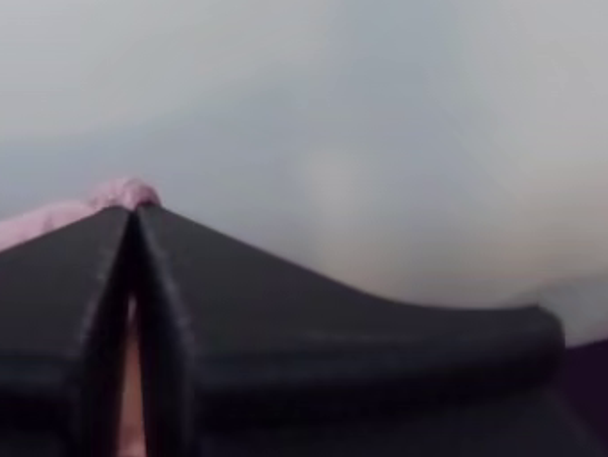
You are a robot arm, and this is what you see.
which one is more distant the point at column 284, row 327 or the point at column 334, row 118

The point at column 334, row 118

depth from camera for the point at column 79, row 84

About 36.3 centimetres

Find the distance between the point at column 98, row 111 and the camera.

About 37.8 centimetres

